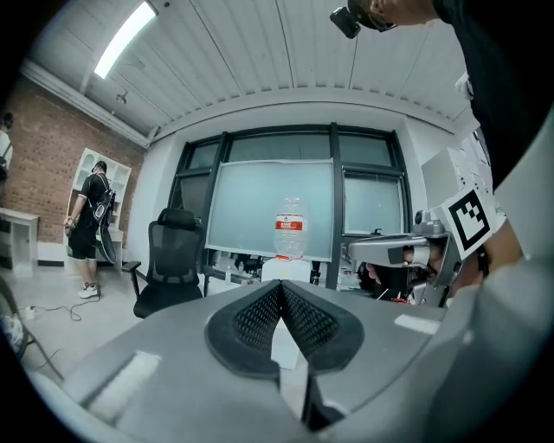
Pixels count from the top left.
the depth at the spot at [170, 213]? Answer: From the viewpoint of this photo, the spot at [170, 213] is 0.98 m away.
camera distance: the spot at [255, 135] less than the spot at [334, 235]? Write 1 for yes and 0 for no. Answer: 0
Could you estimate how far the spot at [271, 150] is from the camera? Answer: As far as I can tell, the spot at [271, 150] is 1.71 m from the camera.
For this image, determine the depth of the spot at [271, 138]. Answer: The spot at [271, 138] appears at a camera distance of 1.74 m.
What's the camera's distance to the spot at [246, 235]? Answer: The spot at [246, 235] sits 1.55 m from the camera.
